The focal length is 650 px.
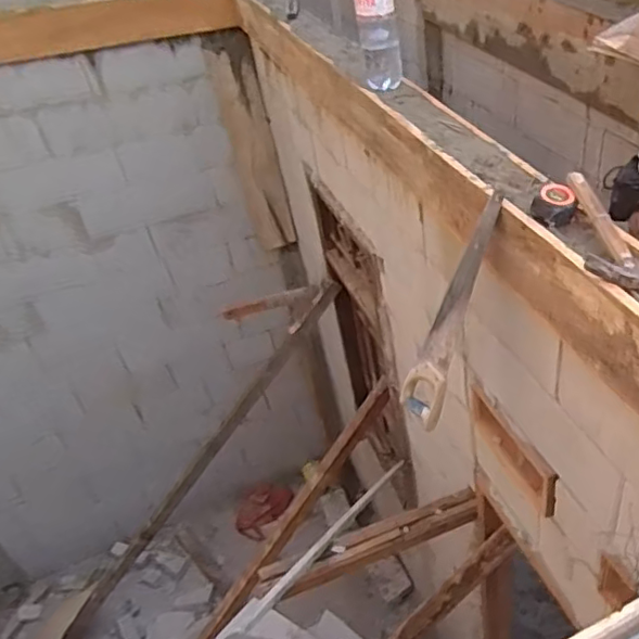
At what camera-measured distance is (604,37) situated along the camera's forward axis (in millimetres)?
1795

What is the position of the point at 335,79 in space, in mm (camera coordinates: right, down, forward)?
(73, -651, 1814)

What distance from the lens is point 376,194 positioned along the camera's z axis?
6.153 feet

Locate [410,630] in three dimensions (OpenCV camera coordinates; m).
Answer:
(0.291, 0.922, 1.895)

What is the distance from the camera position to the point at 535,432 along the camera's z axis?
1.355 metres

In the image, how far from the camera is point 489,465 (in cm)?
168.7

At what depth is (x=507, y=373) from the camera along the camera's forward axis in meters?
1.394

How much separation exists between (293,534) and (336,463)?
321mm

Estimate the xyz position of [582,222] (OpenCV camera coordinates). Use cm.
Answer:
(43.8, -16.0, 99.6)

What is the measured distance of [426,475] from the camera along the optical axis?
2.352 m

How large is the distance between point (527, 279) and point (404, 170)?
582mm

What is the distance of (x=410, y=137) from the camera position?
4.604ft

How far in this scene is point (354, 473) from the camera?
110.42 inches

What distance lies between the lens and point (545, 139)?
2492 millimetres
